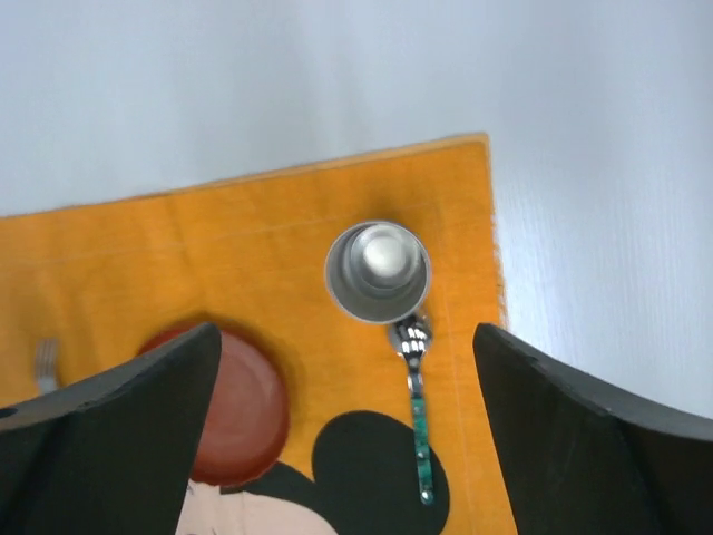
| distance camera to the cup seen at (375, 272) | 384mm |
| range to the spoon seen at (418, 418) | 414mm |
| distance from the cup seen at (375, 272) to the spoon seen at (418, 418) | 148mm |
| farther item, point (144, 392) vs point (535, 60) | Point (535, 60) |
| lens-to-point (400, 433) distance | 425mm |
